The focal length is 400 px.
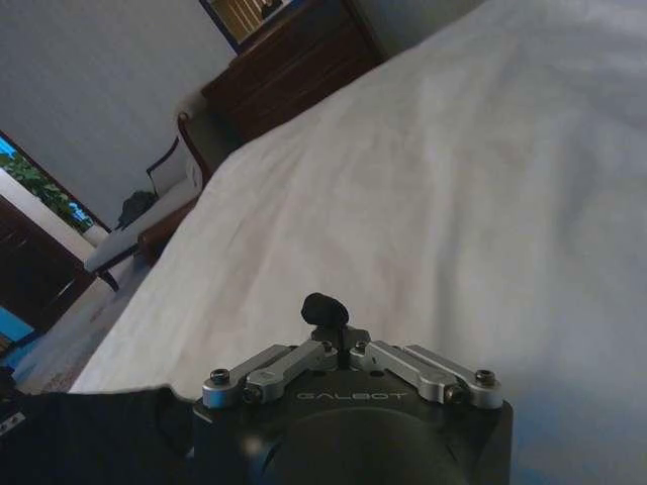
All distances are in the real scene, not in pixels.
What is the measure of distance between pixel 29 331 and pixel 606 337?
16.808 feet

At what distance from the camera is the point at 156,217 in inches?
122.89

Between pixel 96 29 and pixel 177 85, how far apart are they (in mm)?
691

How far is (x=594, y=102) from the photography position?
1.280 ft

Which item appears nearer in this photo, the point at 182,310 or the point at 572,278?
the point at 572,278

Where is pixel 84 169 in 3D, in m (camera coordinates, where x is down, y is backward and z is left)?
(-0.736, -3.773, 2.253)

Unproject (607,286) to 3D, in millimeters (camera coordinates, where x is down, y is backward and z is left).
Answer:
(26, -249, -183)

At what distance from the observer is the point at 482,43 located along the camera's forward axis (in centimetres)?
71.6

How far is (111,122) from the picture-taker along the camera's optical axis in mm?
3466

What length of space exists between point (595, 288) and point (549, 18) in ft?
2.03

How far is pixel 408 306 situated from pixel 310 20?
2.49 meters

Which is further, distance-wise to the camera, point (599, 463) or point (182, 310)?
point (182, 310)

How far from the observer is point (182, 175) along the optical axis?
11.796 feet

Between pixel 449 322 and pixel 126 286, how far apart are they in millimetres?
3760

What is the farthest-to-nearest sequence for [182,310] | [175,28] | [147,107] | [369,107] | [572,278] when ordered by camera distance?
[147,107] > [175,28] > [369,107] > [182,310] > [572,278]

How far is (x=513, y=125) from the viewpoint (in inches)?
16.93

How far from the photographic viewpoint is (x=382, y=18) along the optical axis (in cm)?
277.2

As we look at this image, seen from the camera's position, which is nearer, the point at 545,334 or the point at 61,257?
the point at 545,334

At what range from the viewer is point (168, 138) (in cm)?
348.9

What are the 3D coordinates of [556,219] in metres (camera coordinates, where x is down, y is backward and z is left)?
(-0.020, -0.306, -0.184)

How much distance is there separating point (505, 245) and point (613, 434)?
155mm

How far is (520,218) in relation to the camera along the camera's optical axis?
0.33 metres

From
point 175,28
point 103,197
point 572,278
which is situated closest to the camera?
point 572,278
